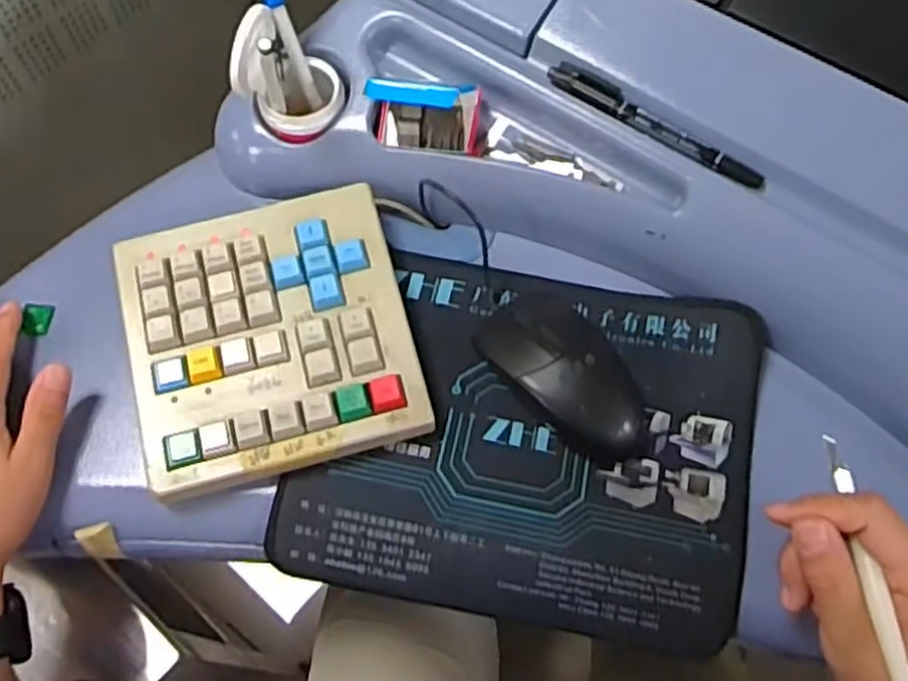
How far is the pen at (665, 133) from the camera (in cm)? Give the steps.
Edges: (550, 66), (764, 183)
True size across the view ≈ 14.2 cm
Apparent size = sqrt((764 - 550)^2 + (183 - 66)^2) = 244 px
Focal length ≈ 780 px
Depth = focal length * true size / apparent size = 780 * 14.2 / 244 = 45.4 cm
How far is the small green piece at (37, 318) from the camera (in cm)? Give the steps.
Edges: (22, 312), (54, 312)
True size across the view ≈ 2.0 cm
Apparent size = 54 - 22 = 32 px
Depth = focal length * true size / apparent size = 780 * 2.0 / 32 = 48.8 cm
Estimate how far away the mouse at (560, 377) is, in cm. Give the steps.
Edges: (497, 308), (642, 451)
True size across the view ≈ 11.5 cm
Apparent size = sqrt((642 - 497)^2 + (451 - 308)^2) = 204 px
Depth = focal length * true size / apparent size = 780 * 11.5 / 204 = 44.0 cm
